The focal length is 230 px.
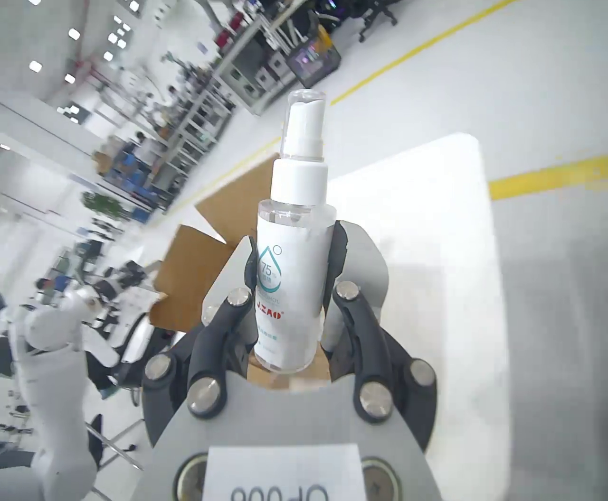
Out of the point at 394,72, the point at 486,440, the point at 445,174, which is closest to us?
the point at 486,440

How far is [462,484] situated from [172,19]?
25.033 feet

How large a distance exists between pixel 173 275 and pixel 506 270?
105.1 centimetres

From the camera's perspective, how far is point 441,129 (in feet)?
3.987

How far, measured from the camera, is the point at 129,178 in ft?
17.252

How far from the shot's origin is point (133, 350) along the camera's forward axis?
2011 mm

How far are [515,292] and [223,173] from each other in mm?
3698

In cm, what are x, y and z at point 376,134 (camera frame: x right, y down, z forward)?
(55.6, -78.4, 156.5)

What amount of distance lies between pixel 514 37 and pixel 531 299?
1547mm

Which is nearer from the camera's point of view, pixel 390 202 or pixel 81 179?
pixel 390 202

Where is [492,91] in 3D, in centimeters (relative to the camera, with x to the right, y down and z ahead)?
(103.5, -82.2, 109.2)

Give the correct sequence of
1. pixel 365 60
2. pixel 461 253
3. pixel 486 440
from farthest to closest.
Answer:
pixel 365 60
pixel 461 253
pixel 486 440

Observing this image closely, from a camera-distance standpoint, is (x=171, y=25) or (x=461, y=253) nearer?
(x=461, y=253)

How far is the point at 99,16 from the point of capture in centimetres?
433.0

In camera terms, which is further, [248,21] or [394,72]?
[248,21]

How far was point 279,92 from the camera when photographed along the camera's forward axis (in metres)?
3.485

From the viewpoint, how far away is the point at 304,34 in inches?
102.58

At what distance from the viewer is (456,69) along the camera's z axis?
1.318m

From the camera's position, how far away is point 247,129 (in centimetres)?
380.1

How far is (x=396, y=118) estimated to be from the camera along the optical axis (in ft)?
4.930

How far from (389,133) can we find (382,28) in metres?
1.712

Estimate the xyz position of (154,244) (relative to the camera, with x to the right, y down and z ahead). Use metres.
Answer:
(-2.856, -0.026, 4.466)

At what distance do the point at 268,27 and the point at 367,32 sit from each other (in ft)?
3.855
